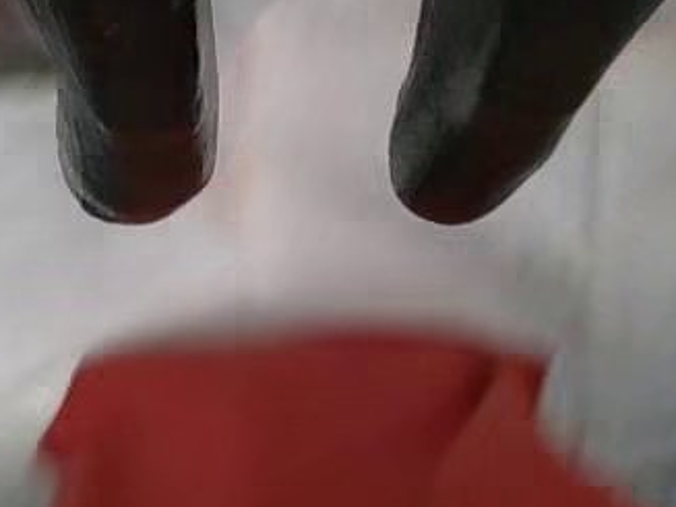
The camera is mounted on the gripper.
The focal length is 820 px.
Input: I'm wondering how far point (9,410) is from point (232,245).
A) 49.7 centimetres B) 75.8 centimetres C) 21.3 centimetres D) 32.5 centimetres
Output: C
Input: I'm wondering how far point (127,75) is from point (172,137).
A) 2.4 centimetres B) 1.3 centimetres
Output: B
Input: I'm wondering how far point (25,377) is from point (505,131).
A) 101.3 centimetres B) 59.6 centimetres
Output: B
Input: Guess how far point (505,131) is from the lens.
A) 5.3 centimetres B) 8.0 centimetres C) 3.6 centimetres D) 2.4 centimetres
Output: B
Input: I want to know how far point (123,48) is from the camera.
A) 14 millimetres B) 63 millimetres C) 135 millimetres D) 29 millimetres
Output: B
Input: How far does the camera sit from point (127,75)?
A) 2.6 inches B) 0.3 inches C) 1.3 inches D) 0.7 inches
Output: A
